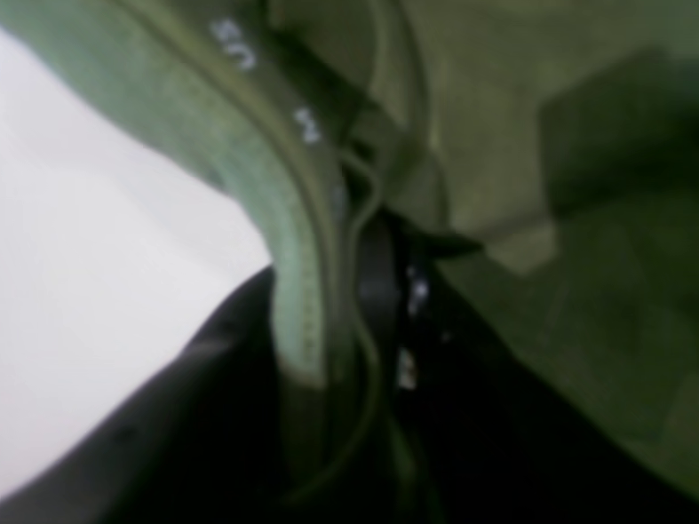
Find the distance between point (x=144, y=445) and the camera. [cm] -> Maybe 5.8 cm.
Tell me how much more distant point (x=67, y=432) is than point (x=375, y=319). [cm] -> Depth difference is 12.6 cm.
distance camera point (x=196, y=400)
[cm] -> About 6.6 cm.
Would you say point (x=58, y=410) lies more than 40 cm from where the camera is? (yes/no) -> no
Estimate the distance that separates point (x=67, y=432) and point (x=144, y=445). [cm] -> About 20.6 cm apart.
